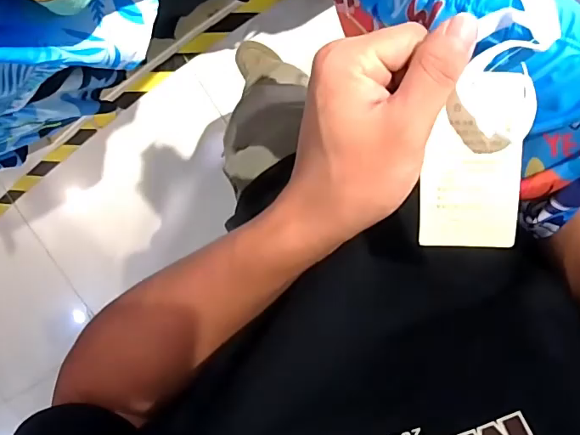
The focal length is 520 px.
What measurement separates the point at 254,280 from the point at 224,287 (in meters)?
0.018

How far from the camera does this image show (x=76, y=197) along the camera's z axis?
1750 millimetres

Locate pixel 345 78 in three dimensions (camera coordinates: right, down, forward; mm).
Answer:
(24, -61, 223)

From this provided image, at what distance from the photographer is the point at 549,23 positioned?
0.774ft

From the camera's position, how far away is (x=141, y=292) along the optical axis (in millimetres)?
310

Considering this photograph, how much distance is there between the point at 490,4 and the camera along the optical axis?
0.248 meters

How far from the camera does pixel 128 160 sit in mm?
1644

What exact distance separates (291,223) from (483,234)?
96 millimetres

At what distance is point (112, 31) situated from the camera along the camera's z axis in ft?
1.656

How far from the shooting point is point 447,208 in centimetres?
25.0

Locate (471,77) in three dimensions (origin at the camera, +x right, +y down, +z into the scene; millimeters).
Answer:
(83, -65, 224)

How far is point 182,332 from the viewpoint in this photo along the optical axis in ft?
0.968

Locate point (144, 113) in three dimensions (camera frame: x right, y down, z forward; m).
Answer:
(-0.464, -0.321, 1.574)

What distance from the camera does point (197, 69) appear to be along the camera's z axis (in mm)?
1487
